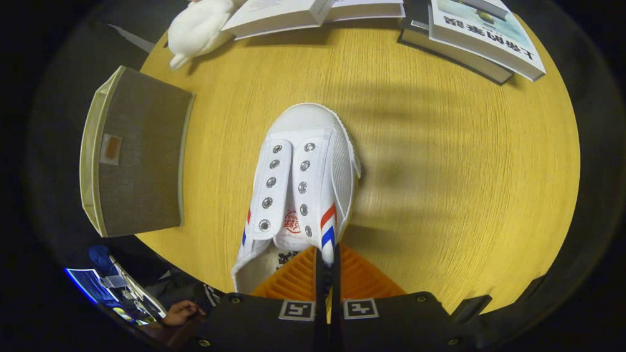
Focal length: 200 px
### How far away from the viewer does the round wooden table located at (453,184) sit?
About 19.7 cm.

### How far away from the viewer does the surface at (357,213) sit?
About 23.2 cm.

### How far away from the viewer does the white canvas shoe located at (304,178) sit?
About 15.0 cm.

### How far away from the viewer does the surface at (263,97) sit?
About 27.0 cm.

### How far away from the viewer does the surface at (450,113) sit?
About 19.5 cm.

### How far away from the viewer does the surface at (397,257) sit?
About 21.8 cm.

